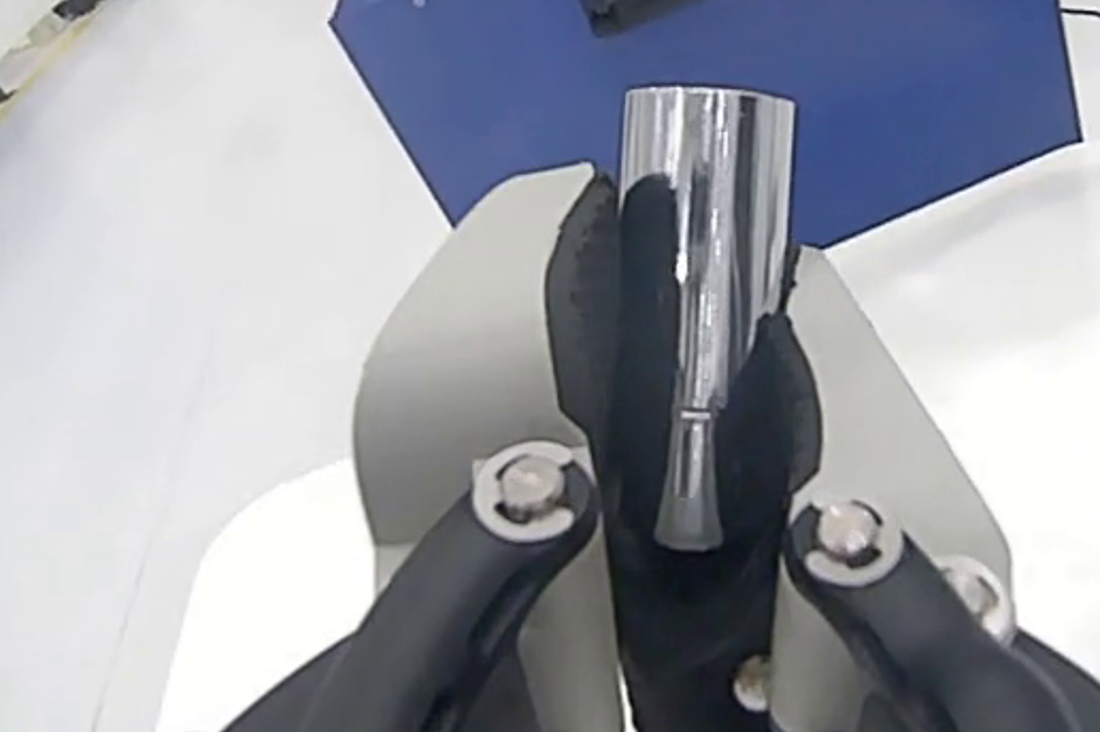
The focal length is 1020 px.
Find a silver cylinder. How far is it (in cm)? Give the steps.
Location: (720, 145)
Opposite edges: (693, 550), (709, 88)
Apparent span = sqrt((709 - 693)**2 + (550 - 88)**2) = 462 px
Physical span ~ 5.0 cm
Distance from the camera = focal length * physical span / apparent span = 1020 * 5.0 / 462 = 11.0 cm
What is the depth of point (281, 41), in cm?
381.1
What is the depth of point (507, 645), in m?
0.079
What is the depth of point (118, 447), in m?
1.958
